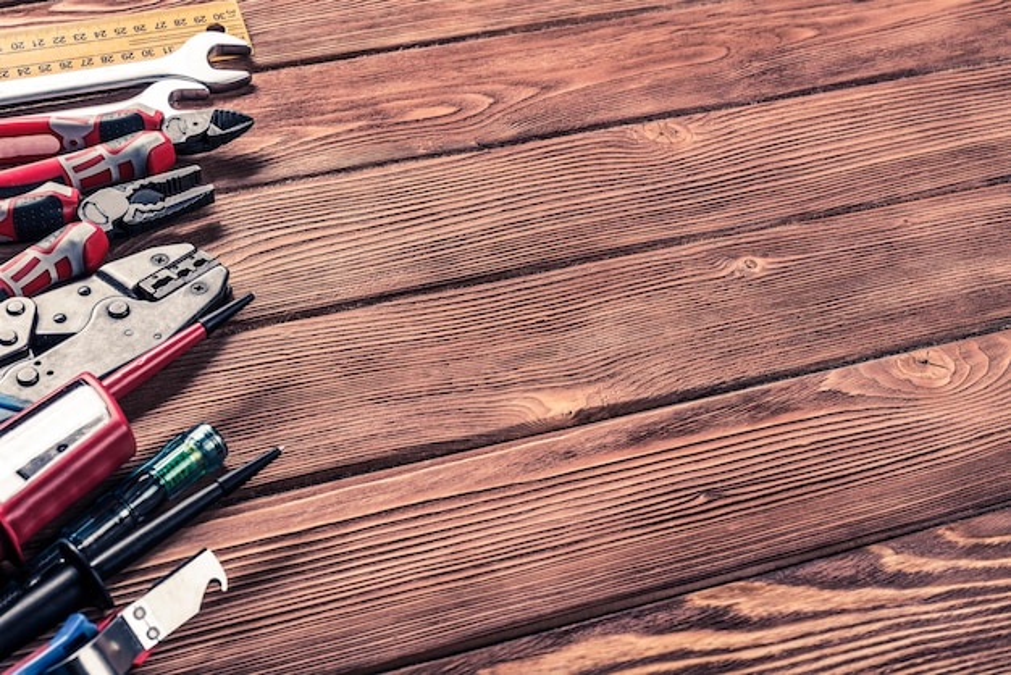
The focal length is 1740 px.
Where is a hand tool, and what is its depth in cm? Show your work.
Position in the image: (149, 99)
Edge pixels: (60, 115), (209, 89)
Size in pixels = √((209 - 60)² + (115 - 89)²) = 151 px
Actual size ≈ 5.0 cm
Depth = focal length · actual size / size in pixels = 1740 · 5.0 / 151 = 57.6 cm
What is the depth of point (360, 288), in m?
0.537
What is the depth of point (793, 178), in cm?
57.6
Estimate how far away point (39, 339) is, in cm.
50.1
